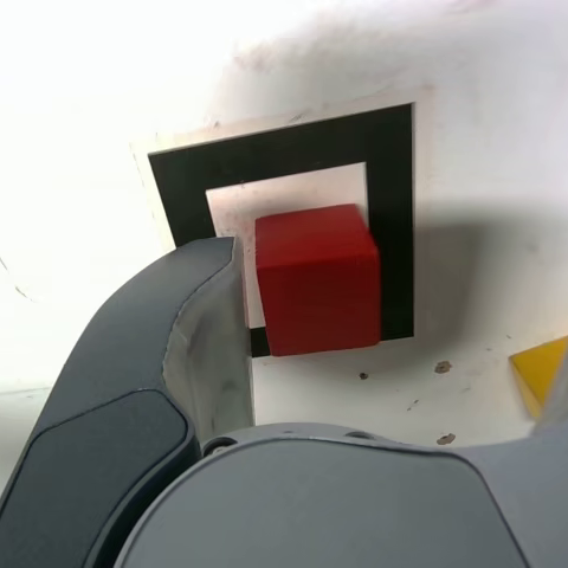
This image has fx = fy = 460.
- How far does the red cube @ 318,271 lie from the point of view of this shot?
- 15.3 centimetres
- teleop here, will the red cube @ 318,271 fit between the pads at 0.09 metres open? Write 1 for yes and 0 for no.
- 1
